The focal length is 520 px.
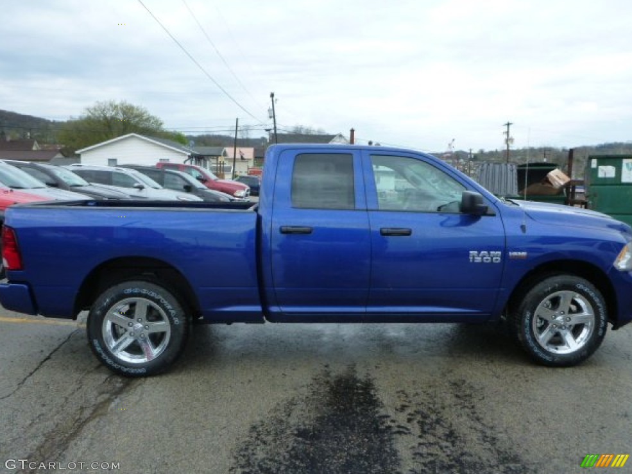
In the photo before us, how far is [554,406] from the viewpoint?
3.66 metres

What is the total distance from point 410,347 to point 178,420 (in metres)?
2.34

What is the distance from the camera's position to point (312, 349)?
4889 millimetres

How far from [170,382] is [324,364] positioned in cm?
129

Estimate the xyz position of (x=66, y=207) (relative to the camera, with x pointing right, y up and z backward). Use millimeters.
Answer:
(-1970, 233, -4091)

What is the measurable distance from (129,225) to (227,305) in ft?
3.22

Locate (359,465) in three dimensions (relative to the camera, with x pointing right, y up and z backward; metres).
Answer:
(0.25, -1.30, -2.94)

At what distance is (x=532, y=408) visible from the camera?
11.9ft

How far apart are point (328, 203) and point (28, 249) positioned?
237 centimetres

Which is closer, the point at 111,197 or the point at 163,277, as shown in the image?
the point at 163,277

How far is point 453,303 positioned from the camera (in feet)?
13.8

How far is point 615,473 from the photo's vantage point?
2867 mm

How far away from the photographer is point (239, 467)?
2.91m

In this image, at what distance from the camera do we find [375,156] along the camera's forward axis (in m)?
4.28

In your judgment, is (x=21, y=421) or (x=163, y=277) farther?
(x=163, y=277)

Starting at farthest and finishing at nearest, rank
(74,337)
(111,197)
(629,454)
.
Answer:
(111,197) → (74,337) → (629,454)

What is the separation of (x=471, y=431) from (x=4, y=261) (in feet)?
12.2

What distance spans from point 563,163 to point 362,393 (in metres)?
18.7

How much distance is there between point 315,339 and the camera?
518cm

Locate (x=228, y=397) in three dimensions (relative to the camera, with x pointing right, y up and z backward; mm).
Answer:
(-641, -1184, -3801)

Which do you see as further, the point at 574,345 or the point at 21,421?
the point at 574,345

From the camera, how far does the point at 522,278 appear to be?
4.23 meters

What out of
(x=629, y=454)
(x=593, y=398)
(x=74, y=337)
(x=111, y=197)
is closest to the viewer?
(x=629, y=454)
